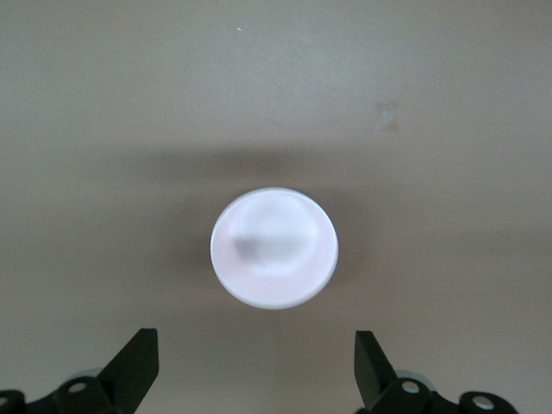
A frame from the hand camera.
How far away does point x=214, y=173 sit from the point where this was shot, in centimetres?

about 34.3 cm

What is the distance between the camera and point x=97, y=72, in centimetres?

about 31.1 cm

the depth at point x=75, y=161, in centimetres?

about 33.4 cm

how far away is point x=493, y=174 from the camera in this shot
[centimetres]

about 35.2 cm

